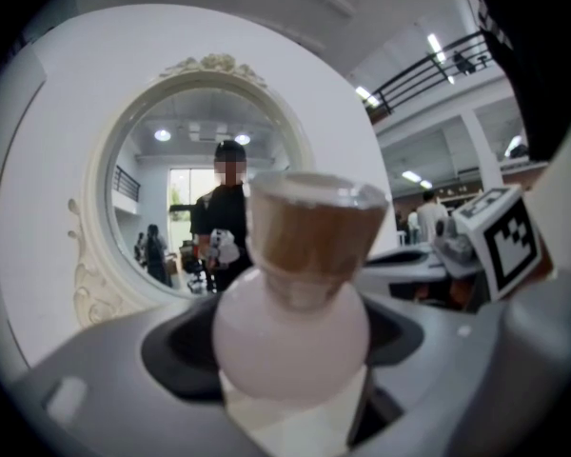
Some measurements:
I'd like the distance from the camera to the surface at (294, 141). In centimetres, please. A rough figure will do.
34

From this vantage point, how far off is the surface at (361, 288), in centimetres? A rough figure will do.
13

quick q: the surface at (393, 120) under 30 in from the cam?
no

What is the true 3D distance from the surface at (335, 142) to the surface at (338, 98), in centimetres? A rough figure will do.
34

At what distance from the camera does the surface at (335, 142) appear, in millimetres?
468

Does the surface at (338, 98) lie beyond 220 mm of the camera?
yes

